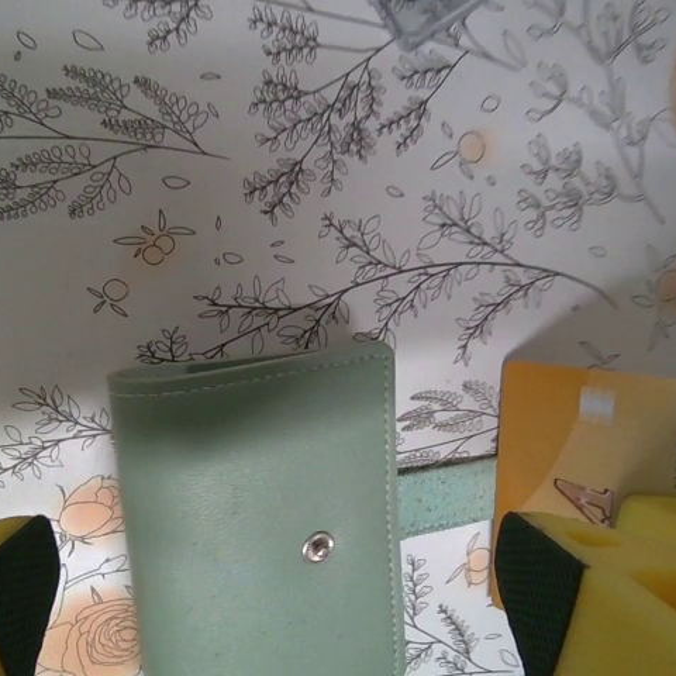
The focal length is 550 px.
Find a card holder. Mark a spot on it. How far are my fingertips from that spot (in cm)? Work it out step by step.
Where the fingertips would meet: pixel (275, 539), depth ≈ 9.4 cm
Card holder: pixel (255, 461), depth ≈ 13.6 cm
Ahead = object depth − fingertip depth = 13.6 − 9.4 = 4.2 cm
Right of the fingertips ≈ -0.4 cm
Down from the fingertips ≈ -0.4 cm
Straight-line distance = √(ahead² + right² + down²) = √(4.2² + (-0.4)² + (-0.4)²) = 4.2 cm
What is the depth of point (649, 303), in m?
0.19
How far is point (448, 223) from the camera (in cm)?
16.1
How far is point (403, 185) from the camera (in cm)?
15.5
